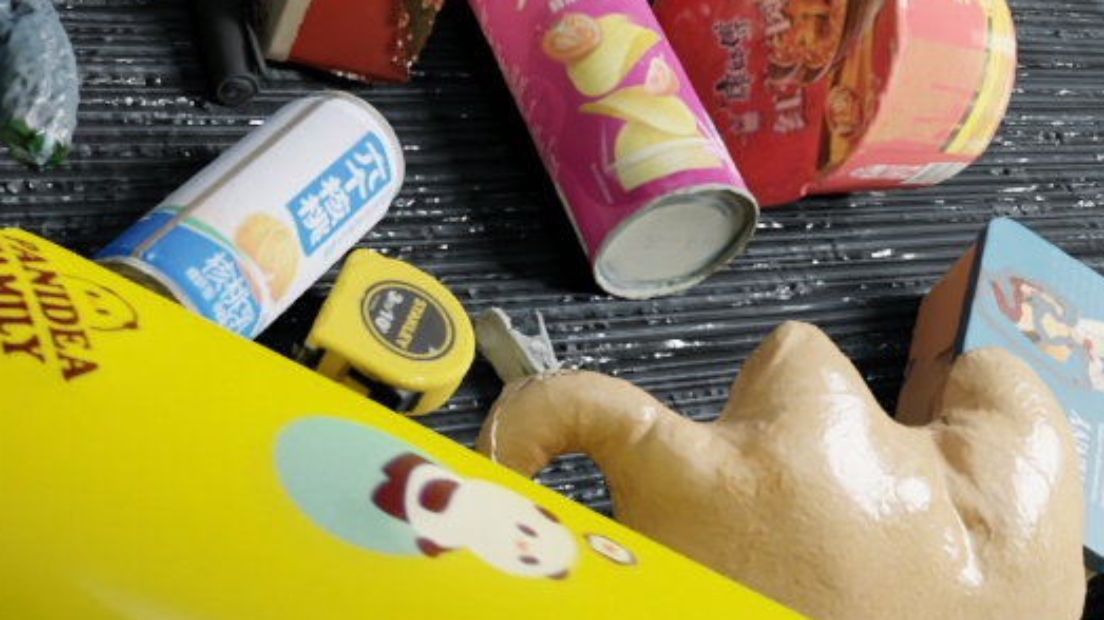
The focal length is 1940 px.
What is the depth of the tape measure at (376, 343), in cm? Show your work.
Endpoints: (325, 299), (467, 370)
Physical size ≈ 5.5 cm
Apparent size = sqrt((467 - 325)^2 + (370 - 299)^2) = 159 px
Distance from the camera = focal length * physical size / apparent size = 1940 * 5.5 / 159 = 67.1 cm
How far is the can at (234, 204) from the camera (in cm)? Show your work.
Endpoints: (170, 297), (388, 121)
Physical size ≈ 9.5 cm
Apparent size = sqrt((388 - 170)^2 + (297 - 121)^2) = 280 px
Distance from the camera = focal length * physical size / apparent size = 1940 * 9.5 / 280 = 65.8 cm
